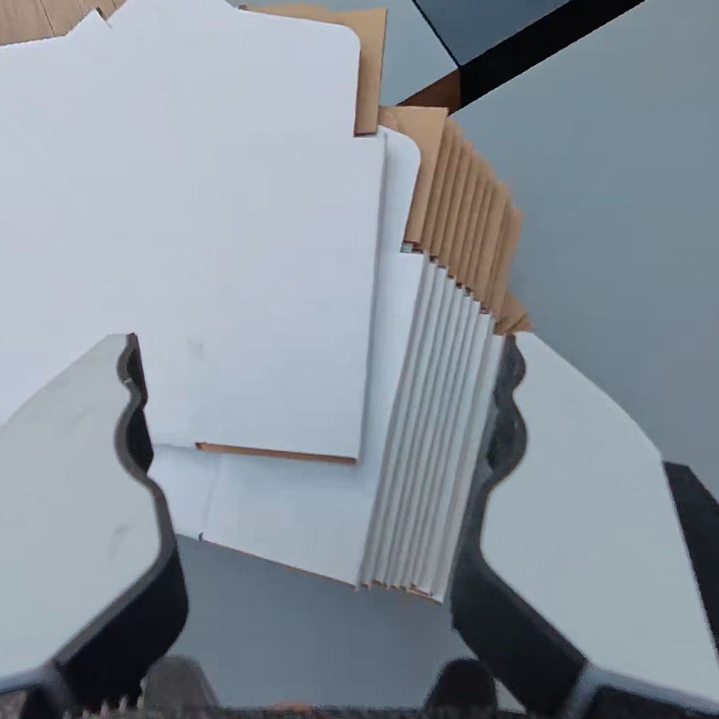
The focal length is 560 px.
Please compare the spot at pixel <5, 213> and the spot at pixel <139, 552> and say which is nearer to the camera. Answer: The spot at pixel <139, 552>.
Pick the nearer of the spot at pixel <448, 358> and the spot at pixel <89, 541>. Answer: The spot at pixel <89, 541>.
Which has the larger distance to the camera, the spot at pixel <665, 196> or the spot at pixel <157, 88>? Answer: The spot at pixel <665, 196>.
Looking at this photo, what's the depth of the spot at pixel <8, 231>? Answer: Roughly 0.202 m.
